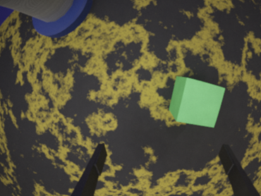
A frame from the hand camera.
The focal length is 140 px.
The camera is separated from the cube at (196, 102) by 0.126 m.
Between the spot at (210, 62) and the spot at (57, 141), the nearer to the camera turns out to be the spot at (210, 62).
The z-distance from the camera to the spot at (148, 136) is 0.183 m.
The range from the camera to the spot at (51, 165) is 0.210 m.
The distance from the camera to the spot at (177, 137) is 0.180 m.
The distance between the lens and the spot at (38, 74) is 0.182 m.
